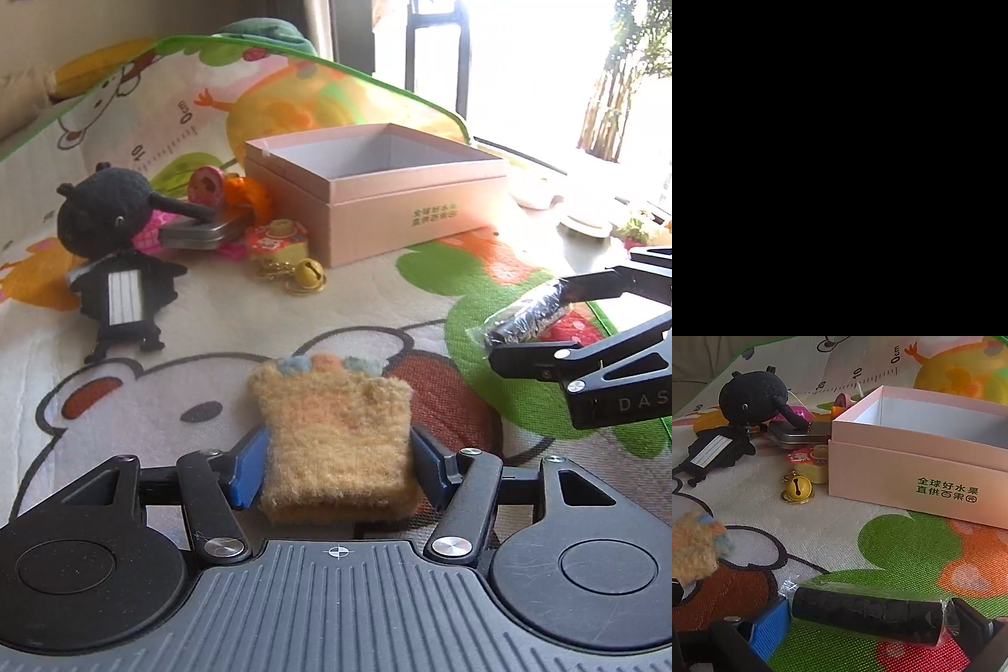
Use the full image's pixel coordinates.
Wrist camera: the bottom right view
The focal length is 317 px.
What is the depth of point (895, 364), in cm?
57.4
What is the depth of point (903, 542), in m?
0.227
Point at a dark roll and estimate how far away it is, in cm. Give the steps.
Pixel: (868, 614)
Opposite edges: (865, 634), (869, 595)
Size in pixels = sqrt((869 - 865)^2 + (634 - 595)^2) = 39 px
Physical size: about 1.6 cm
Depth = focal length * physical size / size in pixels = 317 * 1.6 / 39 = 13.0 cm
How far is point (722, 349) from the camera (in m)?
1.240
